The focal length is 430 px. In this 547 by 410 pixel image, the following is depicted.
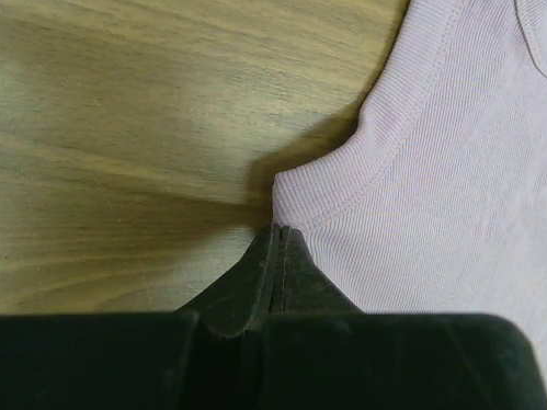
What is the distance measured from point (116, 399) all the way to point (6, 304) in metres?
0.130

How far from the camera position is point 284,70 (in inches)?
5.92

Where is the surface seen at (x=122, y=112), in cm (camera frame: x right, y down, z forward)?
(-4.7, -2.9, 13.4)

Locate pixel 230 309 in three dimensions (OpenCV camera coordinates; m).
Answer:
(-0.008, 0.019, 0.079)

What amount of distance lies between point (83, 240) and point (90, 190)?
1.7 cm

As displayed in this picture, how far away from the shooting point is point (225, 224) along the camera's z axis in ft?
0.522

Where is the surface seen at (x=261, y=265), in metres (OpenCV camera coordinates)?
(-0.003, 0.015, 0.105)

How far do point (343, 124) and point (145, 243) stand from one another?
8.6cm

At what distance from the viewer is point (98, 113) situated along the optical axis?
0.433 ft

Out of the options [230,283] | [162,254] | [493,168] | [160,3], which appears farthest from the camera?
[493,168]

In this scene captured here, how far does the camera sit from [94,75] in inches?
5.06

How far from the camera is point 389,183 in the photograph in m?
0.176

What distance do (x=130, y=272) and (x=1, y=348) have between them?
0.395 ft

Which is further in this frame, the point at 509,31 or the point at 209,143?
the point at 509,31

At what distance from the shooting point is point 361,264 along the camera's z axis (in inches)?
7.22

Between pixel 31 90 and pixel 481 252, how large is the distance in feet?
0.676

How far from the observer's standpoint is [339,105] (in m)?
0.163

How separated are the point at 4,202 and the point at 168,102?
0.184ft

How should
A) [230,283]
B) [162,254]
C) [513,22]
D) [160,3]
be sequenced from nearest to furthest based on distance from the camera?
[230,283] → [160,3] → [162,254] → [513,22]

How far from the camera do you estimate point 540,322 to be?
0.257 m

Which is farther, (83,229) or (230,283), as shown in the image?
(83,229)

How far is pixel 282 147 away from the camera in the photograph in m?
0.159
